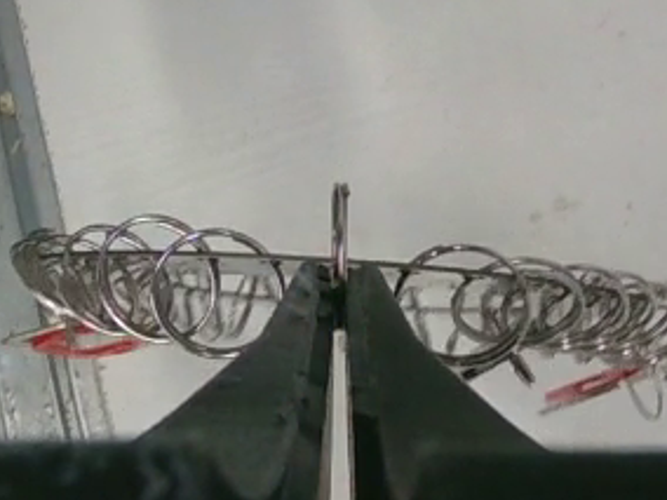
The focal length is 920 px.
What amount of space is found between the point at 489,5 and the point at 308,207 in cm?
12.1

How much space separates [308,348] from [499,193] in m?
0.289

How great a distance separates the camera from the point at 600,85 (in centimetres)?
38.9

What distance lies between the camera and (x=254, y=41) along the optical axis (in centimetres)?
39.5

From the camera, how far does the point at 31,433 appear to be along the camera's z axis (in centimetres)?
37.5

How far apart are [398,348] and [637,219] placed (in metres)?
0.301

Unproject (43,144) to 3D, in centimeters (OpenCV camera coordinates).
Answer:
(-12.4, -4.6, 39.2)

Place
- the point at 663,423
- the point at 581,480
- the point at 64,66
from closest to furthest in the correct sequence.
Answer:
the point at 581,480, the point at 663,423, the point at 64,66

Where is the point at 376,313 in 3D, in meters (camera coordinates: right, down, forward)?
(0.006, 0.008, 0.118)

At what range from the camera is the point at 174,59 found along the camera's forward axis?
394 mm

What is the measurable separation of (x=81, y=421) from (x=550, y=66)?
0.806ft

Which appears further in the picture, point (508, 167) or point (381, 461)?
point (508, 167)

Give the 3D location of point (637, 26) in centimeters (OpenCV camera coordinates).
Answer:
(13.4, -9.8, 39.3)

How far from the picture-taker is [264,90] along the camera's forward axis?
0.391 metres

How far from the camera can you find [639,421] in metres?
0.367

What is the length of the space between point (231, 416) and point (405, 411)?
1.6cm

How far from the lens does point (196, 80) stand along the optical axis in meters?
0.392

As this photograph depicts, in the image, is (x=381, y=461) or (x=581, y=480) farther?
(x=381, y=461)

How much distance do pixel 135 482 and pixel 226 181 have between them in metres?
0.355

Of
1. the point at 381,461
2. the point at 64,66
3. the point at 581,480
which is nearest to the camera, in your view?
the point at 581,480

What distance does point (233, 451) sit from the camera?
76mm

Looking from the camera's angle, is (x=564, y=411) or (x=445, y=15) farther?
(x=445, y=15)

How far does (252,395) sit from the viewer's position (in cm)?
9.2
